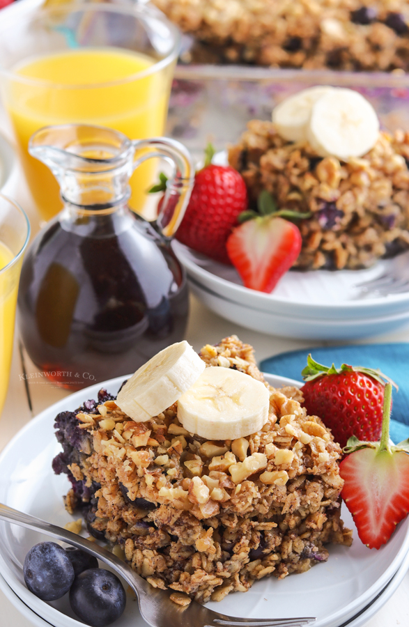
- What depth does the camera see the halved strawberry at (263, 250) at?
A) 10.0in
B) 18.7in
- B
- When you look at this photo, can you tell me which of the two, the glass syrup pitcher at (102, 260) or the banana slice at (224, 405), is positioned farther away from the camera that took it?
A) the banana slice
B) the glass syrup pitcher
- B
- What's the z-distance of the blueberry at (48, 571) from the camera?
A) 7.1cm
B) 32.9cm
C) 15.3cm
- B
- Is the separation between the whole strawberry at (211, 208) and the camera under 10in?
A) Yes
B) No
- B
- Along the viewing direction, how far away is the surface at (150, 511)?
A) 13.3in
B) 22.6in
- A
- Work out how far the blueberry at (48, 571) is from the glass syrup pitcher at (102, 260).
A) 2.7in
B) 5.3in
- B
